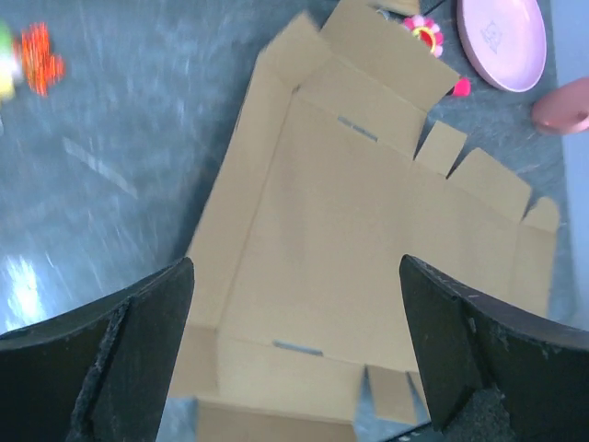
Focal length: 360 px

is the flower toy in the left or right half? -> right
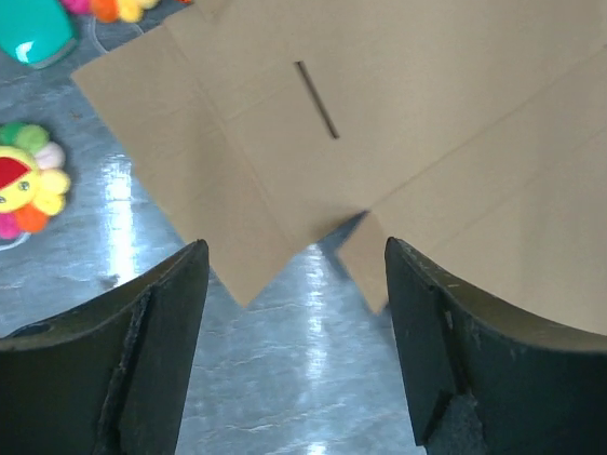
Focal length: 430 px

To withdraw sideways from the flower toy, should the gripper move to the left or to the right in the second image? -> right
